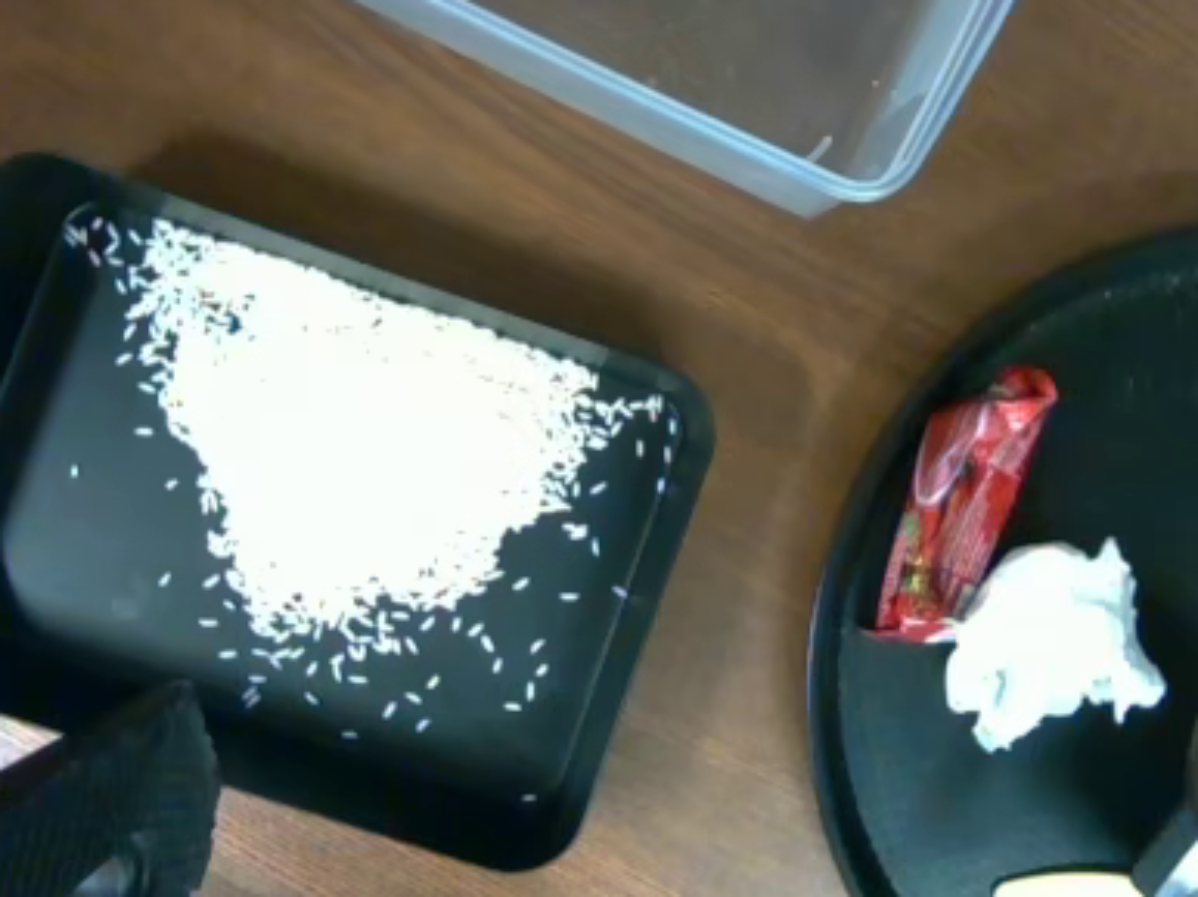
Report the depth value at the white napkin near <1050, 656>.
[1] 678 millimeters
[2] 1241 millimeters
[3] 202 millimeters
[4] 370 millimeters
4
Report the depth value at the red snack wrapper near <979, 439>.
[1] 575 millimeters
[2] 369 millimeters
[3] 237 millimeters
2
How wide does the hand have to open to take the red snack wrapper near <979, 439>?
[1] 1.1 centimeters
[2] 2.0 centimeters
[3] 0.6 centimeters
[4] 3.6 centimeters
4
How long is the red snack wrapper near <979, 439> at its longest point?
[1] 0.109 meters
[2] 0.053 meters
1
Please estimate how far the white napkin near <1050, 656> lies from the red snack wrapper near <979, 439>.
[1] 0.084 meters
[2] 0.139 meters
1
